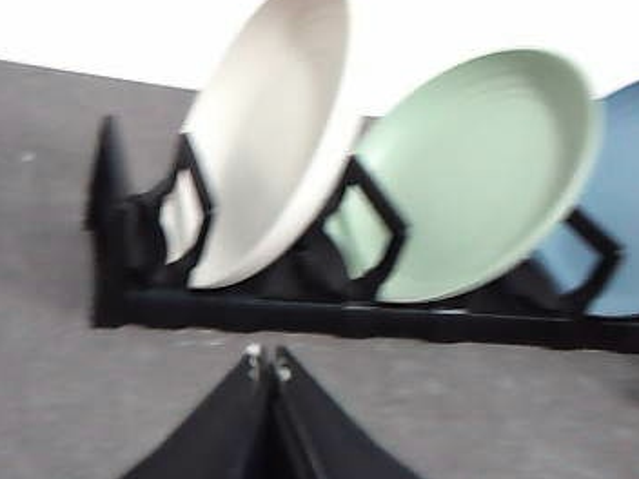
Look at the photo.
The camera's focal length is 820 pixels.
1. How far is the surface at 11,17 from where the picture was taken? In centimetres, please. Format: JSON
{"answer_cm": 73.8}
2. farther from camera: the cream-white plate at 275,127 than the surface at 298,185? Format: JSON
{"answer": true}
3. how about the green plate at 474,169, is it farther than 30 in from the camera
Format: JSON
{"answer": false}
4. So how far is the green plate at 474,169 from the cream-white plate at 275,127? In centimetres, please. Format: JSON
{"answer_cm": 15.1}
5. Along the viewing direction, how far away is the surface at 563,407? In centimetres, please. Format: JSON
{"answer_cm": 51.6}
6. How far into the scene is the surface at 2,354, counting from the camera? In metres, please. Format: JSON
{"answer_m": 0.416}
